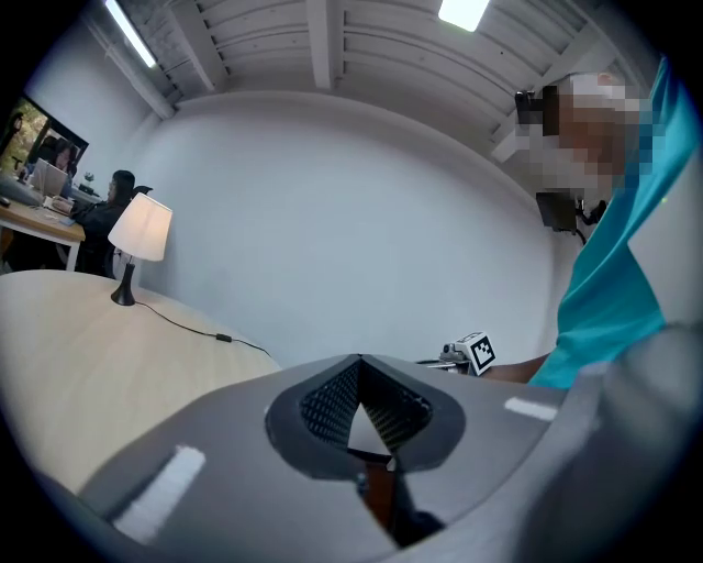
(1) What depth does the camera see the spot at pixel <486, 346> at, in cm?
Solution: 27.8
